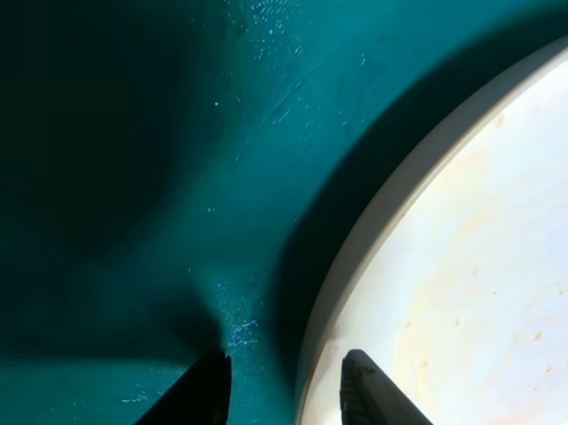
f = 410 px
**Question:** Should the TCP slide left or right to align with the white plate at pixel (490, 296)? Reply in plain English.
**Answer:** right

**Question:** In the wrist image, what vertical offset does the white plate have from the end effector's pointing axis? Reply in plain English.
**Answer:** A correction of 0.003 m up.

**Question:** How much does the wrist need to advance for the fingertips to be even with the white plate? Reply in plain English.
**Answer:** 0.023 m more.

